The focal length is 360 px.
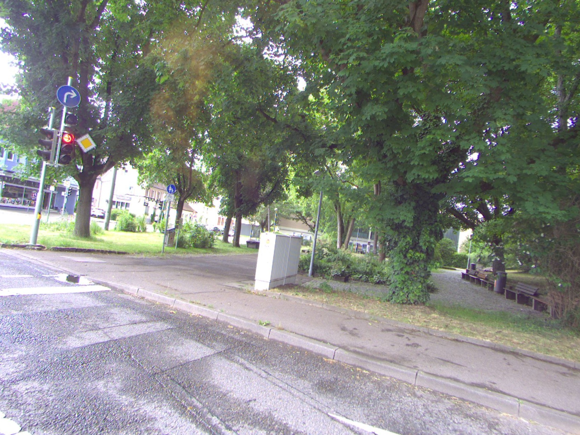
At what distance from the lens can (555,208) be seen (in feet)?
20.3

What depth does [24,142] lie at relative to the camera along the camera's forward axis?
13.7 meters

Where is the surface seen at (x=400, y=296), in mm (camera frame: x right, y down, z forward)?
(2637, 1804, 8448)

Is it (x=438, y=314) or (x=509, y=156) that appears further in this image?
(x=438, y=314)

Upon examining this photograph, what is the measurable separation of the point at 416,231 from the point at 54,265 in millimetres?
8519

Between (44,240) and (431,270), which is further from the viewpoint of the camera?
(44,240)

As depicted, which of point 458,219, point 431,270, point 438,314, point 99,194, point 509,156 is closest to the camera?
point 509,156

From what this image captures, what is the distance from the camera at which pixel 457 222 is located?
31.0 metres

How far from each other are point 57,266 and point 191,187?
24.2 m

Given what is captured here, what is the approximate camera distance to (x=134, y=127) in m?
14.2

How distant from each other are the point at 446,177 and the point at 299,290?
4.31m

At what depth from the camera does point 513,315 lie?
9687 millimetres

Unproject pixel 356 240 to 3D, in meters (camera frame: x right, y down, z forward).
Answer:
(12.92, 4.21, 68.89)

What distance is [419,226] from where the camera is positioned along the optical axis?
846 cm

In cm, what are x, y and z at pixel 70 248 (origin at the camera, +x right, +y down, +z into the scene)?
(-711, 96, 1158)

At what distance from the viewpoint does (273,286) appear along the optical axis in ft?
28.0

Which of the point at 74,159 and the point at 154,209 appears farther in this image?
the point at 154,209

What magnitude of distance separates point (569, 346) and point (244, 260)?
13668mm

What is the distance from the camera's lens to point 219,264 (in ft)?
46.6

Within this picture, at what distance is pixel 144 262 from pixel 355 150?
7.69m

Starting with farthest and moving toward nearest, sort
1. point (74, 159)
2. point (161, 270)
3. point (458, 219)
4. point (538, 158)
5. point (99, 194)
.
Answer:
point (99, 194) → point (458, 219) → point (74, 159) → point (161, 270) → point (538, 158)

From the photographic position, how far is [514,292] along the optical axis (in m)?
14.9

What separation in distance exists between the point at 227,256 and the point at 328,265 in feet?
20.5
